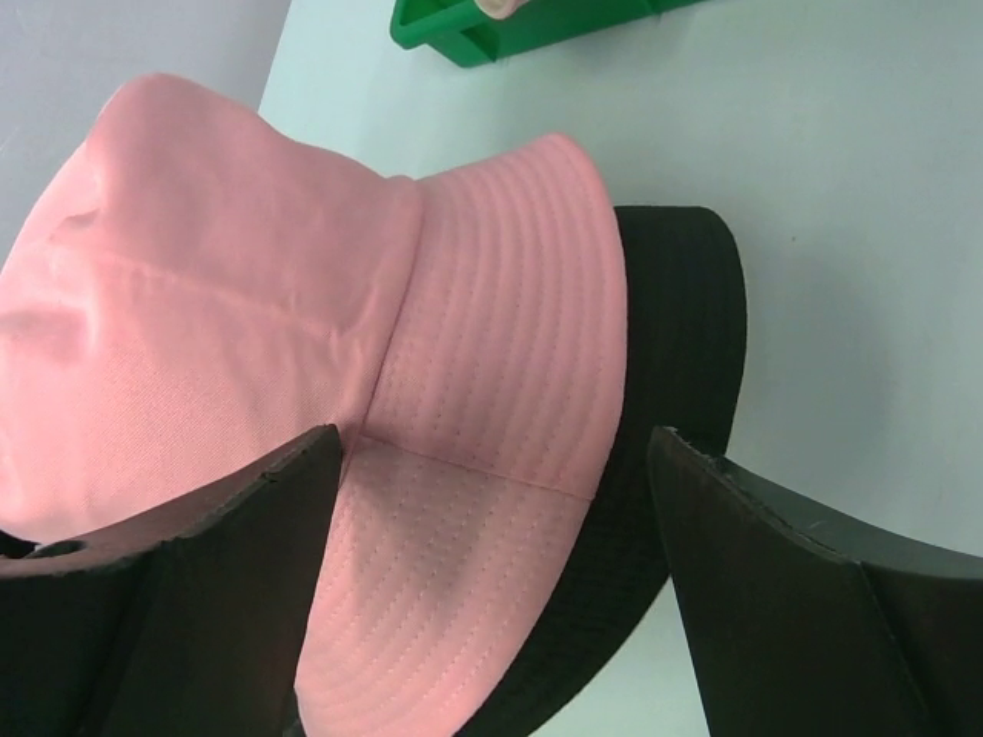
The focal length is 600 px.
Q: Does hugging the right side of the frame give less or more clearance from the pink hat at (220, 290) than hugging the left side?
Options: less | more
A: more
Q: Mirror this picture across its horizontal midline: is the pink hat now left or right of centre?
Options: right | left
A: left
